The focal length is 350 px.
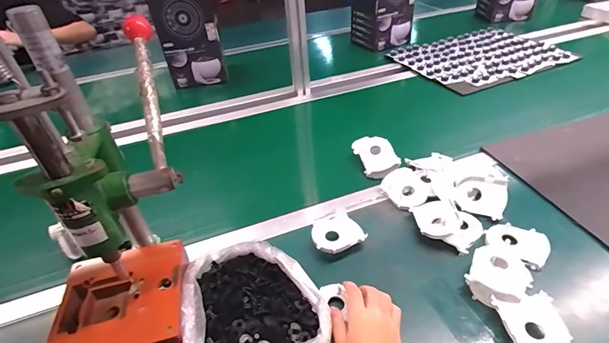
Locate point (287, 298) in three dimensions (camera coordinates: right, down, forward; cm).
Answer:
(-2.2, 16.6, 45.2)

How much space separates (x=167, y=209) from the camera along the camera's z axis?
1115mm

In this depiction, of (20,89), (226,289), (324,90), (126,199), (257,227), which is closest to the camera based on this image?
(20,89)

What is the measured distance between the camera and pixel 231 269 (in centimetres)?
48.2

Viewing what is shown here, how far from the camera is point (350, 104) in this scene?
1.032 metres

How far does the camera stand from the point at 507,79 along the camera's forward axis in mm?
960

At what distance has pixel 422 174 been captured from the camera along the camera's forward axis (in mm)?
667

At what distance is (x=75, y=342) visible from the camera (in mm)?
392

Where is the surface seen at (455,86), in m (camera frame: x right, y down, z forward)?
(0.420, -0.236, 0.965)

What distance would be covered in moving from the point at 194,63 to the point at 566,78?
41.47 inches

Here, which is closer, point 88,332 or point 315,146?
point 88,332

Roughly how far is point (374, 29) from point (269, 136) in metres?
0.506

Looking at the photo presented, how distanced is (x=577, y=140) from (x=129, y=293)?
87.4cm

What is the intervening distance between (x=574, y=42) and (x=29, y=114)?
1.602 metres

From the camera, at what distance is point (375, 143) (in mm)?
716

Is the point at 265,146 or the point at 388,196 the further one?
the point at 265,146

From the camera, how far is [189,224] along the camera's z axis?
116.3 cm

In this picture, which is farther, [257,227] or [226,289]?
[257,227]

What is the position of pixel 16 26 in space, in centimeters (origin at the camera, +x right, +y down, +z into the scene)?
(-28.3, -14.2, 34.0)

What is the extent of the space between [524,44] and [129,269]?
1260 millimetres

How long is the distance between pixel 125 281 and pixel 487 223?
555 millimetres

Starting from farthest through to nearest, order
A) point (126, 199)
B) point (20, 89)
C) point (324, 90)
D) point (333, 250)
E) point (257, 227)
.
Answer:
point (324, 90) > point (257, 227) > point (333, 250) > point (126, 199) > point (20, 89)

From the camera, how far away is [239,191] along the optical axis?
117.1 centimetres
